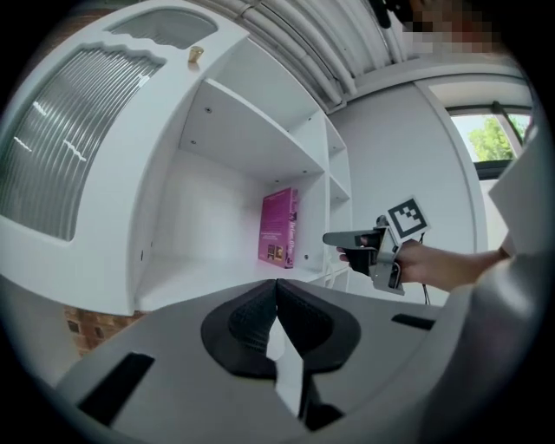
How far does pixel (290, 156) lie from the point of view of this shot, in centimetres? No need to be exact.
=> Looks like 34 cm.
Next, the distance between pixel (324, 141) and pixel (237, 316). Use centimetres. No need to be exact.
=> It comes to 54 cm.
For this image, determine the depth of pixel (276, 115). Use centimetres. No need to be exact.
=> Looks like 50 cm.
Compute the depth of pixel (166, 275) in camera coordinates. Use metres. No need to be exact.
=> That's 0.17 m.
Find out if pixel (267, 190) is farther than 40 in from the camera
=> No
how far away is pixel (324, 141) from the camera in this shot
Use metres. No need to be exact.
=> About 0.43 m.
